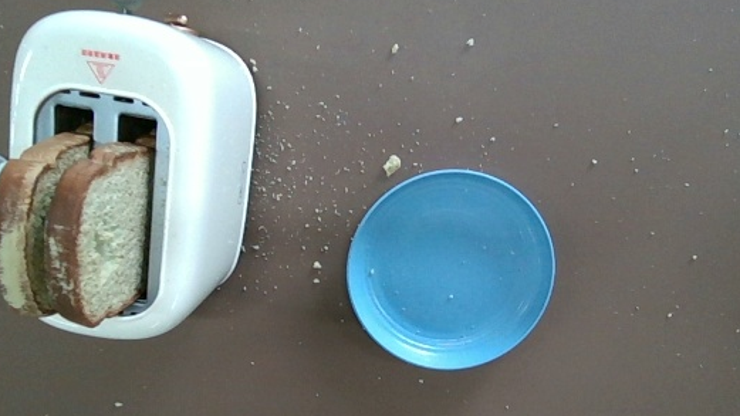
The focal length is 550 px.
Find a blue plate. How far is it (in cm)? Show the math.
Position in the image: (450, 256)
Opposite edges: (347, 269), (554, 269)
Size in the image = 554 - 347 = 207 px
Physical size ≈ 19.6 cm
Depth = focal length × physical size / size in the image = 550 × 19.6 / 207 = 52.1 cm
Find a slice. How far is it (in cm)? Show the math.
Position in the image: (101, 203)
Opposite edges: (91, 326), (101, 147)
Size in the image = √((101 - 91)² + (326 - 147)²) = 179 px
Physical size ≈ 10.7 cm
Depth = focal length × physical size / size in the image = 550 × 10.7 / 179 = 32.9 cm
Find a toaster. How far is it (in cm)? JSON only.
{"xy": [127, 73], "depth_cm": 34.4}
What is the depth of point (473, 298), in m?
0.546
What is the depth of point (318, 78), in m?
0.500
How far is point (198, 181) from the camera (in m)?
0.369
